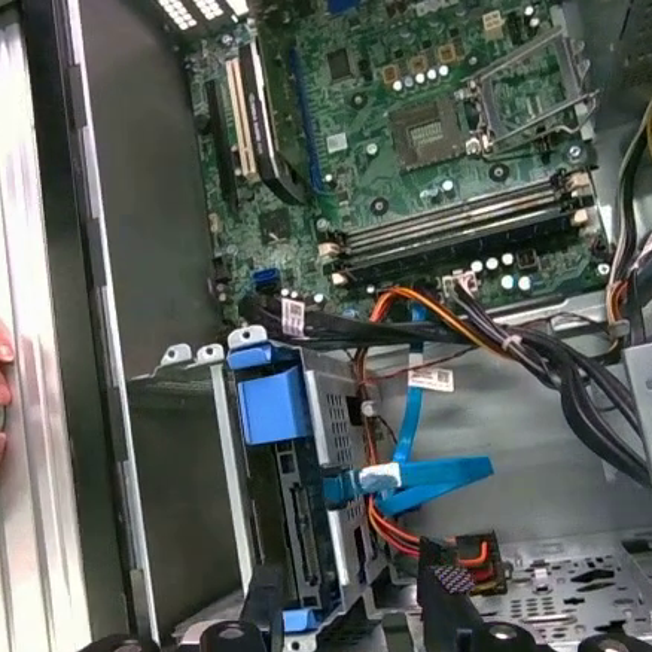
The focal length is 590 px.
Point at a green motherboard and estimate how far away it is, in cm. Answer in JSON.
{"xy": [392, 155], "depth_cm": 38.0}
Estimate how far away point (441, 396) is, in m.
0.377
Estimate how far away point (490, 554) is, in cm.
22.7
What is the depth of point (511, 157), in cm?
35.4
